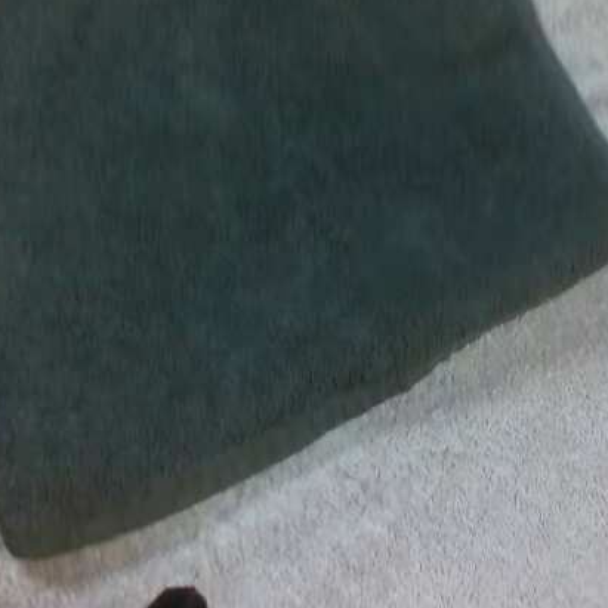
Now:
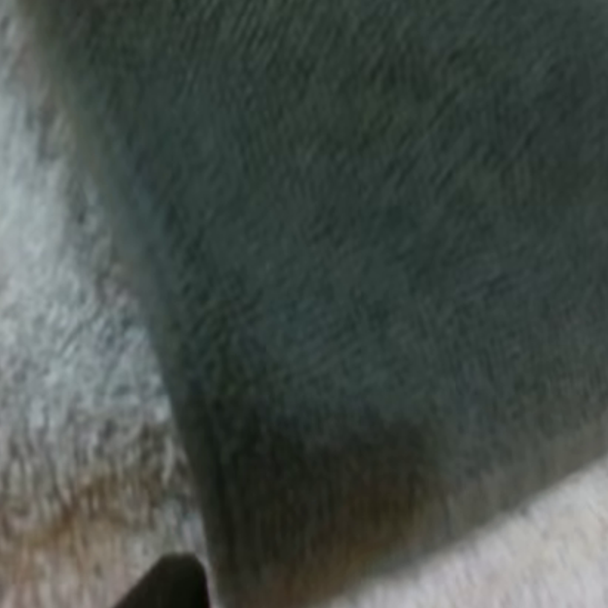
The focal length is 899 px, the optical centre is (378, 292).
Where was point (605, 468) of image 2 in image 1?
[351, 451]
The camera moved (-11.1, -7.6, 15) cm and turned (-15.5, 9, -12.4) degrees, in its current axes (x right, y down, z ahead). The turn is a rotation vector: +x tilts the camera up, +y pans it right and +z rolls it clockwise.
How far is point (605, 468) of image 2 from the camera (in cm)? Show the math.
Match in image 1: (351, 451)
Lens distortion: small
Corrected for the turn = (351, 451) rotated by (15.5, -9, 12.4) degrees = (201, 183)
Parallax in x = 201 - 605 = -404 px
Pixels from centre = 201 - 378 = -177 px
Depth = (focal length · move right - pixels from centre · move ahead) / parallax = (899 · (-11.1) - (-177) · 15) / (-404) = (-9978.9 - (-2655)) / (-404) = -7323.9 / (-404) = 18.1 cm
